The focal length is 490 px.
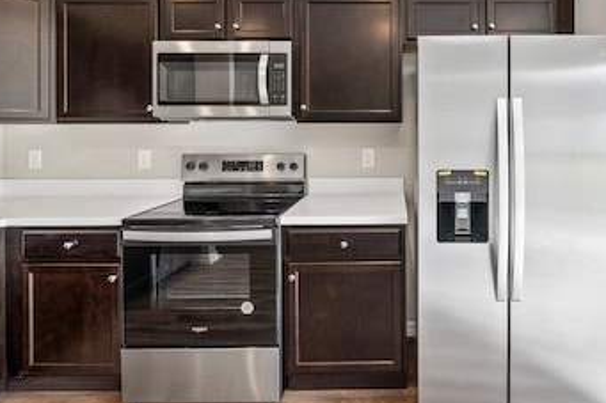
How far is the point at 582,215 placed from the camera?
1992 millimetres

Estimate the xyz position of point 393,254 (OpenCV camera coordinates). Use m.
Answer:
(0.47, 0.27, 2.52)

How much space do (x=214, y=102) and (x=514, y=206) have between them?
1.71 metres

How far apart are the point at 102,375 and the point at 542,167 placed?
2388 mm

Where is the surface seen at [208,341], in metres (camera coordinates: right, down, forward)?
(-0.43, 0.67, 2.65)

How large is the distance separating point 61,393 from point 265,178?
4.88 ft

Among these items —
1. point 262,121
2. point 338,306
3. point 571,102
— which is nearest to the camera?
point 571,102

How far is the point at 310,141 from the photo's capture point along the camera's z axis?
10.4 ft

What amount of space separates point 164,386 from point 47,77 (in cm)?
180

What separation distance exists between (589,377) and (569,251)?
568 millimetres

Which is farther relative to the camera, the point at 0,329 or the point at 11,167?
the point at 11,167

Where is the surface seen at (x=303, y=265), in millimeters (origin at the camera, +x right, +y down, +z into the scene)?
(21, 312, 2589)

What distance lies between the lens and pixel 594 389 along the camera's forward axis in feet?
6.87

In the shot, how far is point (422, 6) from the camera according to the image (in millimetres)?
2637

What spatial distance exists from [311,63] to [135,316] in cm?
158

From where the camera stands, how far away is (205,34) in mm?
2903

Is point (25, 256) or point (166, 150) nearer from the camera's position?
point (25, 256)

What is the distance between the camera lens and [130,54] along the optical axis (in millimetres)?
2988

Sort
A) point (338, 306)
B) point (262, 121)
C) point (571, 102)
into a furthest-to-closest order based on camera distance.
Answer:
point (262, 121) → point (338, 306) → point (571, 102)

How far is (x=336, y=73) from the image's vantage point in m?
2.80

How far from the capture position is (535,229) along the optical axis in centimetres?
204

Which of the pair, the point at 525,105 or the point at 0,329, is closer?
the point at 525,105

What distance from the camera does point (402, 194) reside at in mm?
3109
